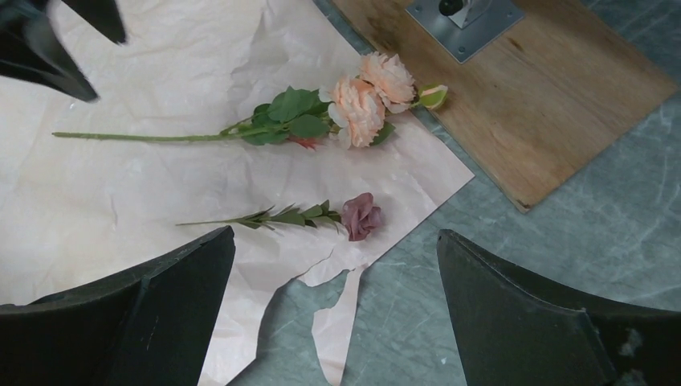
Query: From the gripper, is the separate leafy sprig seen at column 318, row 215 toward the left or right edge of the image?
Result: left
Query: Would the paper seen at column 98, row 197 come within reach after the fingertips travel 11 inches straight toward it? True or false?
Result: False.
